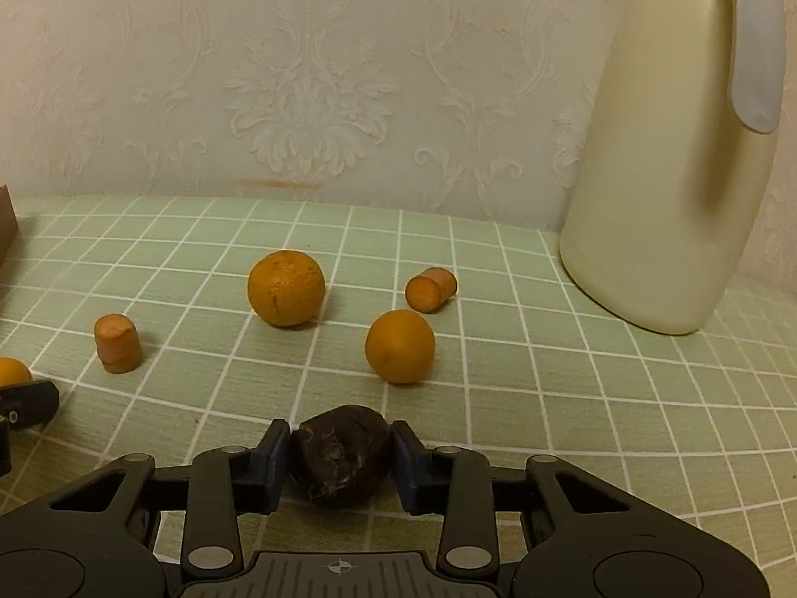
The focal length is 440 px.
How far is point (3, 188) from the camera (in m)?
0.296
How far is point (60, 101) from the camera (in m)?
0.330
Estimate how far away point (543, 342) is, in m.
0.228
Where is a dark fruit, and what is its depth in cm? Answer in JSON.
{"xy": [340, 461], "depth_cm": 12.6}
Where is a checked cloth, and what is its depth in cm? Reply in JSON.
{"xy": [575, 419], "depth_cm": 18.7}
